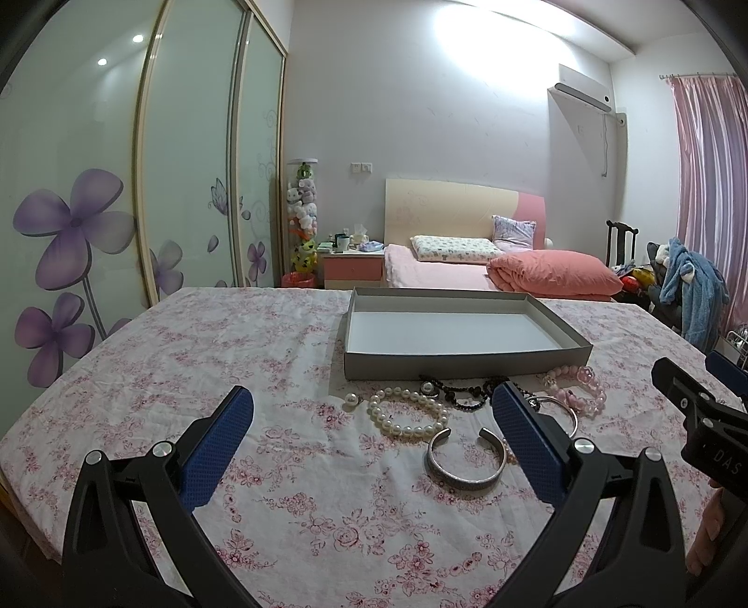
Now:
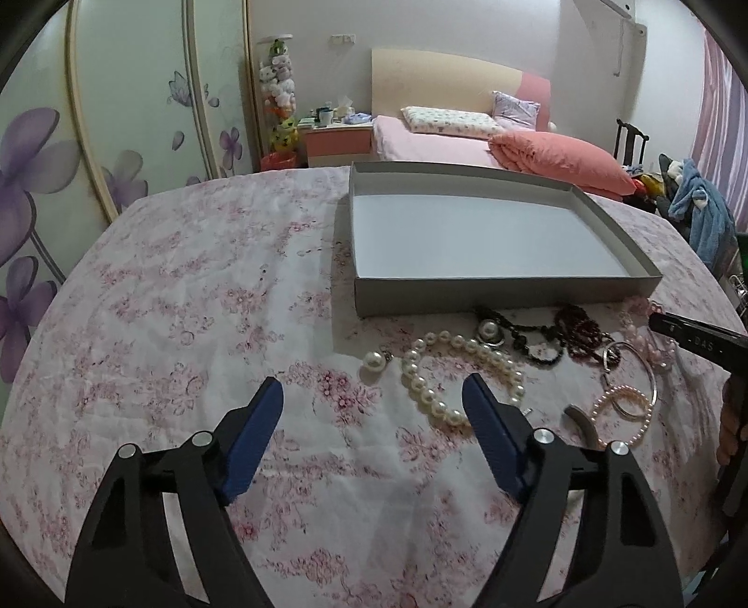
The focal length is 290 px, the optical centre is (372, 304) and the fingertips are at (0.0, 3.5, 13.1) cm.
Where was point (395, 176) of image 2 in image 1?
[387, 299]
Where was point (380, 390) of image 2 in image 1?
[353, 415]
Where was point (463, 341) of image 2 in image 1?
[409, 393]
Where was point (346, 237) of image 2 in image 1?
[344, 336]
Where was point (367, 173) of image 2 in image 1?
[365, 296]
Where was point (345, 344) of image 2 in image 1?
[336, 392]
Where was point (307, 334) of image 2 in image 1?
[314, 386]
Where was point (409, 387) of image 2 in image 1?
[371, 414]
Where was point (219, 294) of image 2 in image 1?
[258, 361]
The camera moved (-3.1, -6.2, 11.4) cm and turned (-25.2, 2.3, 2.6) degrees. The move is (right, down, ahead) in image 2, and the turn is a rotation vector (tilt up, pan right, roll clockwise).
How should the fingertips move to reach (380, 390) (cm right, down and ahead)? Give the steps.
Same point in image 1: (353, 415)
Lens distortion: small
Without the rotation = (353, 415) rotated by (25.2, -2.3, -2.6) degrees = (345, 284)
Parallax in y = 284 - 390 = -106 px
Pixels from centre = 284 - 304 = -20 px
Depth = (focal length · move down - pixels from centre · move ahead) / parallax = (290 · (-6.2) - (-20) · 11.4) / (-106) = (-1798 - (-228)) / (-106) = -1570 / (-106) = 14.8 cm
Right of the camera = (x - centre x) · depth / focal length = (380 - 372) · 14.8 / 290 = 0.4 cm
Down from the camera = (y - centre y) · depth / focal length = (390 - 304) · 14.8 / 290 = 4.4 cm
Offset = (right, down, depth) - fingertips = (0.4, 4.4, 14.8) - (0.0, 3.5, 13.1) = (0.4, 0.9, 1.7) cm
Between the fingers? maybe
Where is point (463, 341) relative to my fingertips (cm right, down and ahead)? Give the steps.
Same point in image 1: (409, 393)
Lens distortion: small
Without the rotation = (409, 393) rotated by (25.2, -2.3, -2.6) degrees = (397, 261)
Parallax in y = 261 - 341 = -80 px
Pixels from centre = 261 - 304 = -43 px
Depth = (focal length · move down - pixels from centre · move ahead) / parallax = (290 · (-6.2) - (-43) · 11.4) / (-80) = (-1798 - (-490.2)) / (-80) = -1307.8 / (-80) = 16.3 cm
Right of the camera ≈ 5.4 cm
Down from the camera ≈ 2.2 cm
Offset = (right, down, depth) - fingertips = (5.4, 2.2, 16.3) - (0.0, 3.5, 13.1) = (5.4, -1.3, 3.2) cm
Between the fingers? no
